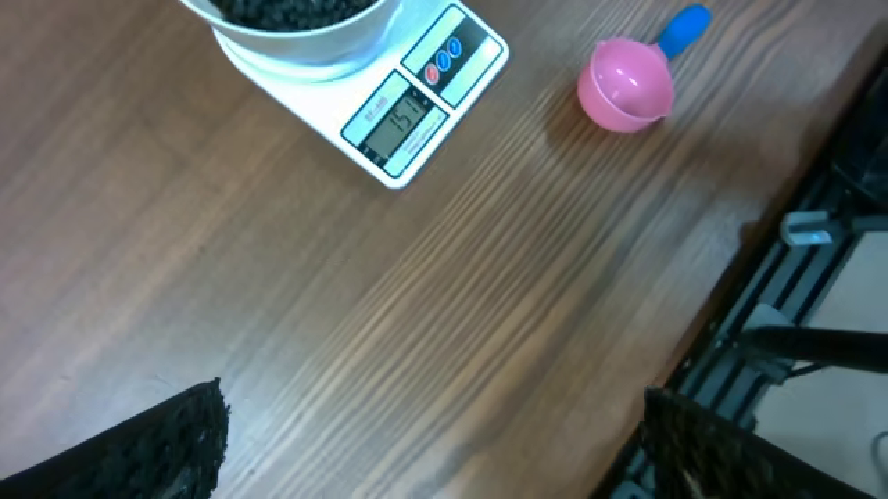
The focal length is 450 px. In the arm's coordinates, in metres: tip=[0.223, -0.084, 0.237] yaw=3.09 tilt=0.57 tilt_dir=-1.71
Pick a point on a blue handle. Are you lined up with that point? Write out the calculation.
Blue handle: at (688, 25)
Spot straight below the gripper: (425, 330)
Gap right in the image ≈ 0.212 m
Gap up in the image ≈ 0.247 m
Image right, in the arm's axes = (cos(yaw), sin(yaw)) = (cos(3.09), sin(3.09)) = (-0.999, 0.052)
Image up, in the arm's axes = (-sin(yaw), cos(yaw)) = (-0.052, -0.999)
Move = gap right × image right + gap up × image up = 0.212 × (-0.999, 0.052) + 0.247 × (-0.052, -0.999) = (-0.225, -0.236) m
Goal = tip + move = (0.223, -0.084) + (-0.225, -0.236) = (-0.002, -0.320) m
Distance to move = √((-0.225)² + (-0.236)²) = 0.326 m
Lined up (within 0.02 m)? 0.326 ≥ 0.02, so no
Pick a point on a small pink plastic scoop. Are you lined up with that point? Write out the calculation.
Small pink plastic scoop: at (625, 89)
Spot straight below the gripper: (425, 330)
Gap right in the image ≈ 0.161 m
Gap up in the image ≈ 0.197 m
Image right, in the arm's axes = (cos(yaw), sin(yaw)) = (cos(3.09), sin(3.09)) = (-0.999, 0.052)
Image up, in the arm's axes = (-sin(yaw), cos(yaw)) = (-0.052, -0.999)
Move = gap right × image right + gap up × image up = 0.161 × (-0.999, 0.052) + 0.197 × (-0.052, -0.999) = (-0.171, -0.188) m
Goal = tip + move = (0.223, -0.084) + (-0.171, -0.188) = (0.052, -0.272) m
Distance to move = √((-0.171)² + (-0.188)²) = 0.254 m
Lined up (within 0.02 m)? 0.254 ≥ 0.02, so no
